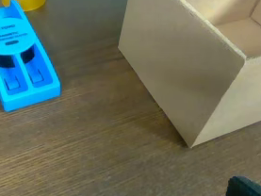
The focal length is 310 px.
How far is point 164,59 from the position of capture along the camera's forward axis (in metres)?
0.265

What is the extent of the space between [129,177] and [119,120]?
54 mm

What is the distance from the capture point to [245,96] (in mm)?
238

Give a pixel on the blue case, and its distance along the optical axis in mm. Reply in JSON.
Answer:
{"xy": [17, 60], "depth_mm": 267}

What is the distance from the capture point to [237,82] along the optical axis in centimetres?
21.2

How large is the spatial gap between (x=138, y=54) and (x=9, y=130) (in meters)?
0.139

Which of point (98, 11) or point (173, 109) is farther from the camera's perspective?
point (98, 11)

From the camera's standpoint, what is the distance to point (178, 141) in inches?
10.82

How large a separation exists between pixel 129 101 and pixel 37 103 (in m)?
0.086

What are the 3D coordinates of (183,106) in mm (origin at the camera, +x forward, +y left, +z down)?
(263, -42, 7)

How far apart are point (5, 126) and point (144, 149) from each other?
0.392 ft

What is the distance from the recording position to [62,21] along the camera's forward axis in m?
0.350

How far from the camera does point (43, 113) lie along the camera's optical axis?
265 millimetres

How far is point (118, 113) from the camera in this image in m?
0.281

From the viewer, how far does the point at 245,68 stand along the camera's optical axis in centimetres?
20.1

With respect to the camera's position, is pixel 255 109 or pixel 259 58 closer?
pixel 259 58

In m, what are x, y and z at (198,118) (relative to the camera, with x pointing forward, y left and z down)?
(0.250, -0.051, 0.015)

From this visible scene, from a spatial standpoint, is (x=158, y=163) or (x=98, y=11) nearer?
(x=158, y=163)
